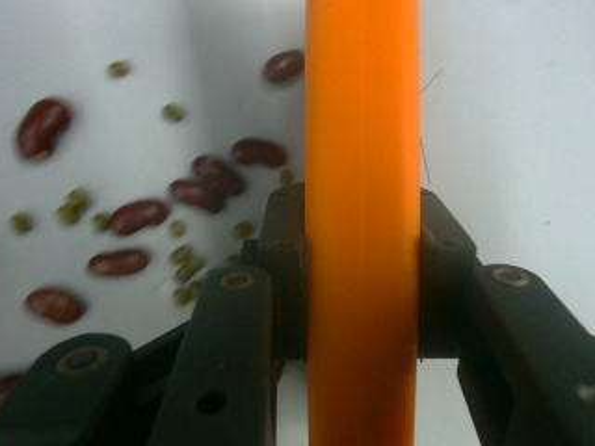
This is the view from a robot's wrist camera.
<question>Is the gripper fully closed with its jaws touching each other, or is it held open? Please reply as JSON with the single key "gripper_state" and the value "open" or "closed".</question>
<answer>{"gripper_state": "open"}</answer>
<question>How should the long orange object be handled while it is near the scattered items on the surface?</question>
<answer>Hold it firmly between the jaws and move it slowly so that the scattered items are not knocked away unintentionally.</answer>
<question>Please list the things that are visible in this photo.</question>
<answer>Gripper, orange bar-shaped object, red beans, small green beans, white surface</answer>
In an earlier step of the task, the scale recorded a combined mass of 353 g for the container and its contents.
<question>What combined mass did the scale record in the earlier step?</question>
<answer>The scale recorded a combined mass of 353 g.</answer>
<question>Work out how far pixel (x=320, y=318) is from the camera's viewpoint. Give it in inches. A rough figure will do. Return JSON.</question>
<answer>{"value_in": 3}</answer>
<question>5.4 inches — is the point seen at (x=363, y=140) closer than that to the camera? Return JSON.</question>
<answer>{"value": true}</answer>
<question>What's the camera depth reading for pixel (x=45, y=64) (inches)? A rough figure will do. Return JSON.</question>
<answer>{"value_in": 4}</answer>
